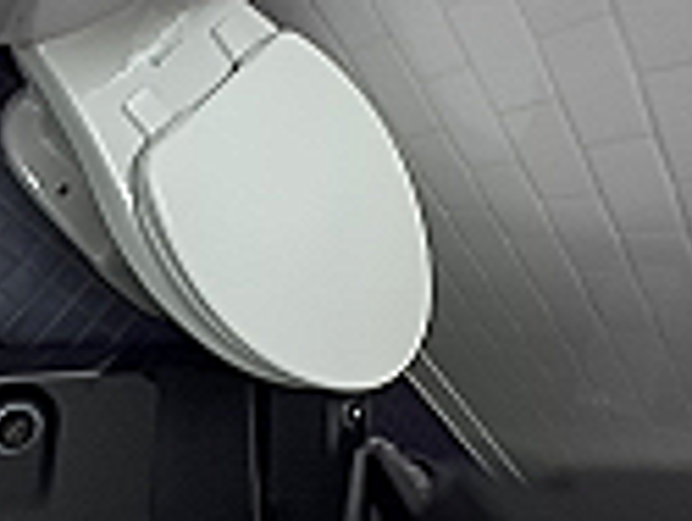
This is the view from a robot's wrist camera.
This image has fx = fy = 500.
| nearest pick (the spot at pixel <672, 146>, the spot at pixel <417, 218>) | the spot at pixel <672, 146> |
| real distance the spot at pixel <130, 401> to the oval lid located at <290, 207> | 333 mm |
| camera depth of the spot at pixel <683, 152> | 591 mm |
| dist the spot at pixel <417, 218> to the spot at pixel <96, 390> | 502 mm |
| camera-to-oval lid located at <290, 207> distance | 594 mm |
| depth to the spot at pixel <96, 390> | 596 mm |
| the spot at pixel <130, 401> depth (from camera) | 624 mm |
| d(the spot at pixel <683, 152>, the spot at pixel <185, 207>) | 547 mm |
